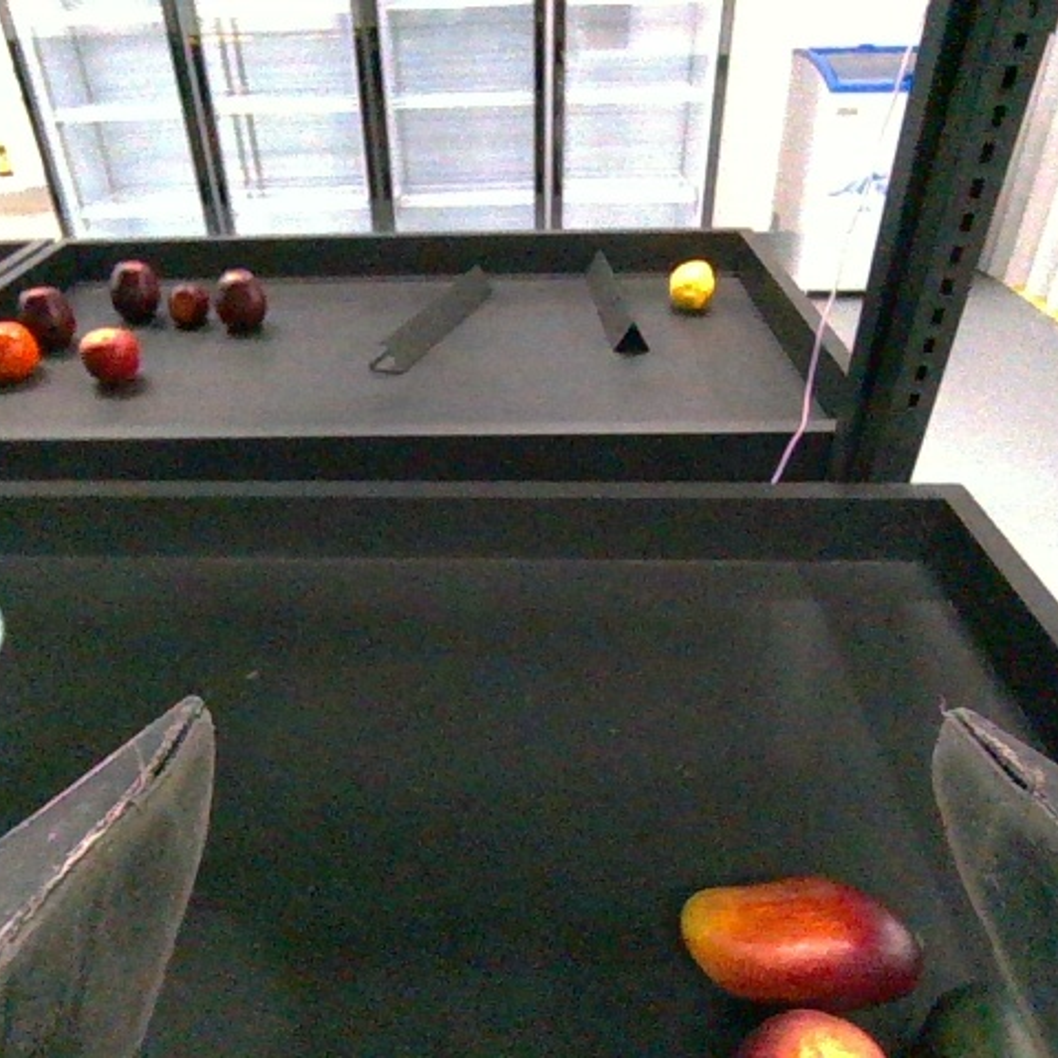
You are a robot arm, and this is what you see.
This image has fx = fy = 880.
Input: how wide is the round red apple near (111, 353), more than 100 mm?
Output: No.
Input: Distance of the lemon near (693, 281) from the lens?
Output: 136.4 cm, roughly.
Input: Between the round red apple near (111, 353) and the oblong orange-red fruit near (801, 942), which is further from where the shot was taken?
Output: Probably the round red apple.
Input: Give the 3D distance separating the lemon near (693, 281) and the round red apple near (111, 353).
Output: Roughly 85.7 cm in a straight line.
